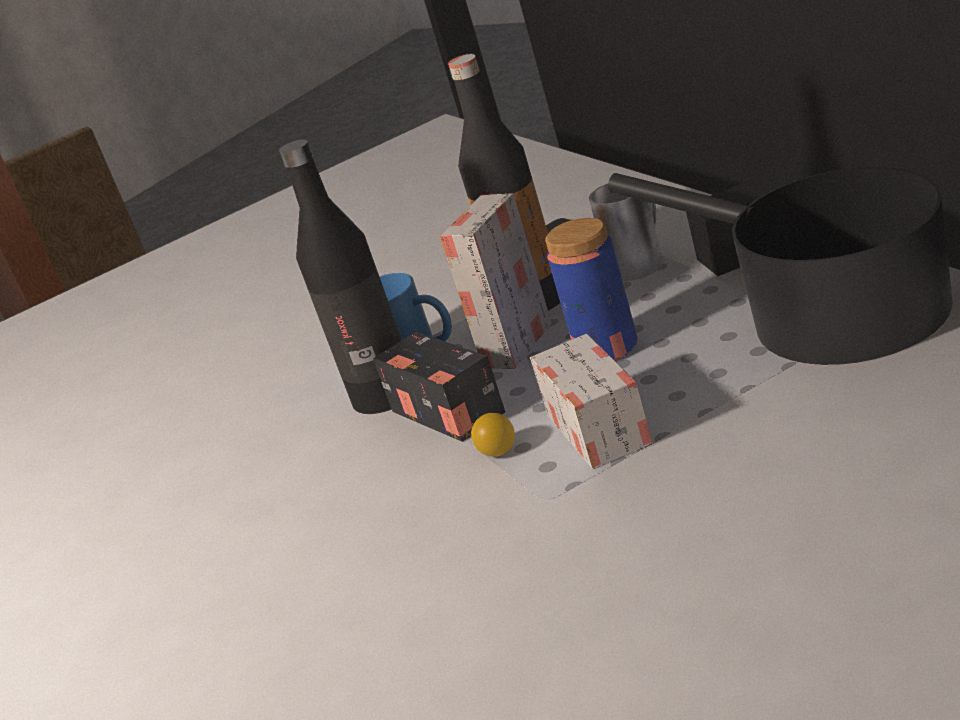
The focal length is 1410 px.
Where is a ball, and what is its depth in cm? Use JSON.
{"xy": [493, 434], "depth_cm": 135.7}
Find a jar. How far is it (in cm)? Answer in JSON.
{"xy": [591, 285], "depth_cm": 143.3}
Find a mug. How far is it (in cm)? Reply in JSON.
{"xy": [629, 231], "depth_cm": 160.4}
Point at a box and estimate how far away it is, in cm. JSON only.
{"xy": [591, 400], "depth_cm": 128.6}
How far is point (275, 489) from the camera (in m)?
1.450
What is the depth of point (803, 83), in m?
1.844
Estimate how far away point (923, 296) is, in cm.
132.9
